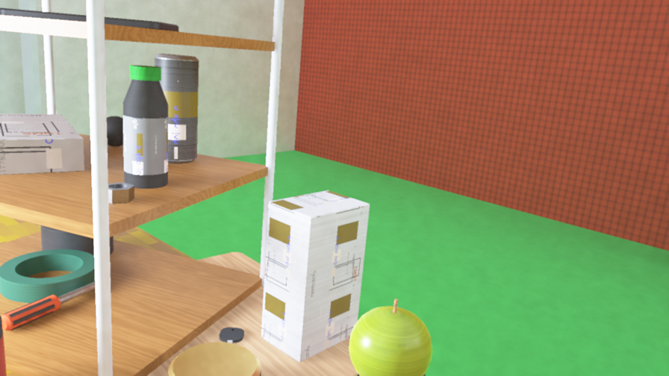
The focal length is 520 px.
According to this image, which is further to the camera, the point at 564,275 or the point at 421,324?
the point at 564,275

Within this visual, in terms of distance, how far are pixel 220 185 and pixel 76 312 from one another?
0.734 ft

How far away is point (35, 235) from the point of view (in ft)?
2.682

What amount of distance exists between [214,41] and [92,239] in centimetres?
36.8

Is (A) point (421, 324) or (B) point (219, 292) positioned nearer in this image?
(A) point (421, 324)

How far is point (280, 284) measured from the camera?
57.1cm

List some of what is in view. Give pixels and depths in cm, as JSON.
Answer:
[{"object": "can", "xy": [181, 104], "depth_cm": 64.9}, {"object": "key", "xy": [231, 335], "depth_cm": 60.1}, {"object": "screwdriver", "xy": [40, 308], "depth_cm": 58.0}]

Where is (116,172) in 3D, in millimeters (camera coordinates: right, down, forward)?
(-249, -18, 601)

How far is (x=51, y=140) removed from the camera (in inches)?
22.41

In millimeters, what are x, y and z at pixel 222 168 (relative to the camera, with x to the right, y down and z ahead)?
(-141, -24, 663)

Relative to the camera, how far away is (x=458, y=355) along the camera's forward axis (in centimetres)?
183.8

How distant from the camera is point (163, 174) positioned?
0.558 meters

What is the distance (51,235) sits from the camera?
719mm

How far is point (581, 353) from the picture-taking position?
6.310ft

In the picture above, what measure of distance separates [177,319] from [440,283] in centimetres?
195.1

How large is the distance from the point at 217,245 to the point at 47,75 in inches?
75.13

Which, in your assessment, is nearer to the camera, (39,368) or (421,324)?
(421,324)

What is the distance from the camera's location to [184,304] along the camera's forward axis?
2.120ft
